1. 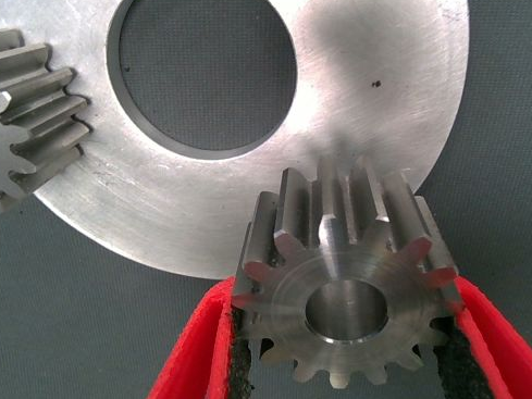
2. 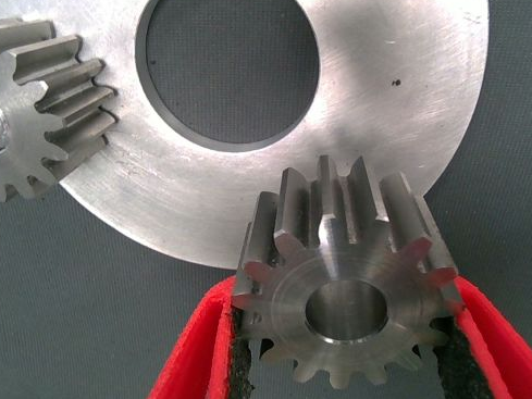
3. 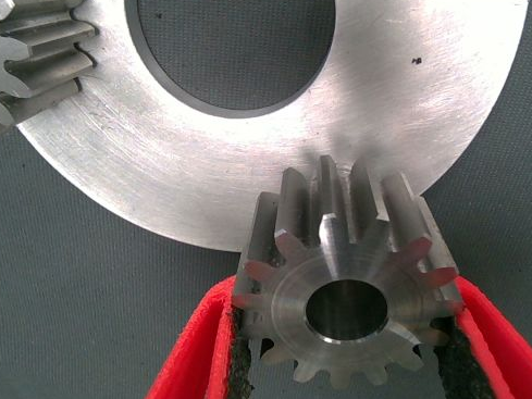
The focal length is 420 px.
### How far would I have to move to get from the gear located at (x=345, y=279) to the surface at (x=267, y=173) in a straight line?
about 4.8 centimetres

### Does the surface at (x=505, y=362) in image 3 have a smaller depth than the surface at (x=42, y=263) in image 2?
yes

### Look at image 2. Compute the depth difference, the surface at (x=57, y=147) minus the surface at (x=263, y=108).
about -2.2 centimetres

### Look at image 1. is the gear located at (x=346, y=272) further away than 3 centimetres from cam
yes

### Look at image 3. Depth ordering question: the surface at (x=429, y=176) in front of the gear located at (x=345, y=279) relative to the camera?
no

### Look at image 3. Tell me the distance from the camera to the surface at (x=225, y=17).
about 10.3 centimetres

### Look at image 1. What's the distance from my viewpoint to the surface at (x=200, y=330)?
about 7.8 centimetres

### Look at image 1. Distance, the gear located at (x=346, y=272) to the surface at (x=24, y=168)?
about 7.5 centimetres

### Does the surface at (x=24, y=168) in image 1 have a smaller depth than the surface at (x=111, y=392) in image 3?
yes

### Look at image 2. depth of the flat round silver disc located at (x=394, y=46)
about 10.3 centimetres

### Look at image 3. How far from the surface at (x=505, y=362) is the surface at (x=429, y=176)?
about 5.4 centimetres

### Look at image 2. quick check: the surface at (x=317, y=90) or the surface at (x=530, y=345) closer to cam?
the surface at (x=317, y=90)

